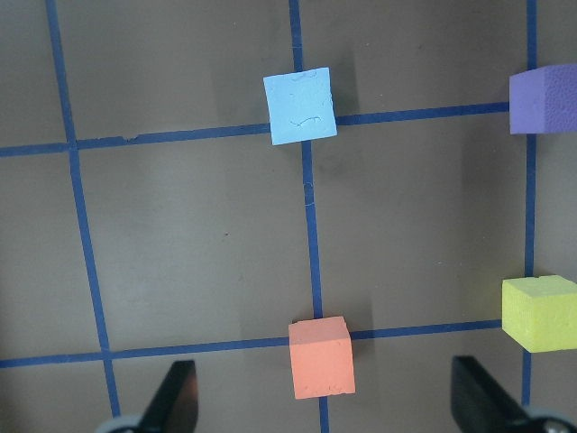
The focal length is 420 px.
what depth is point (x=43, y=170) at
About 44.4 centimeters
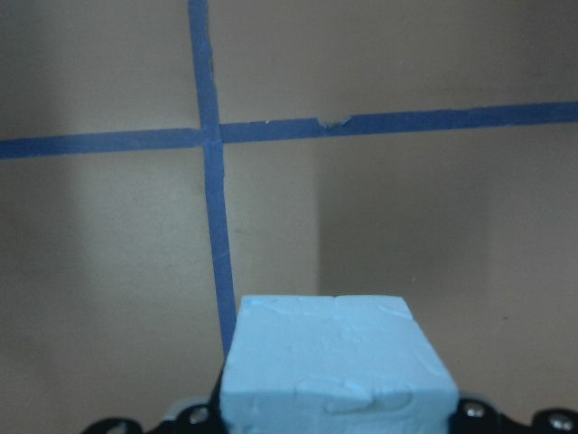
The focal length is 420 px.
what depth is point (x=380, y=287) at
About 22.7 centimeters
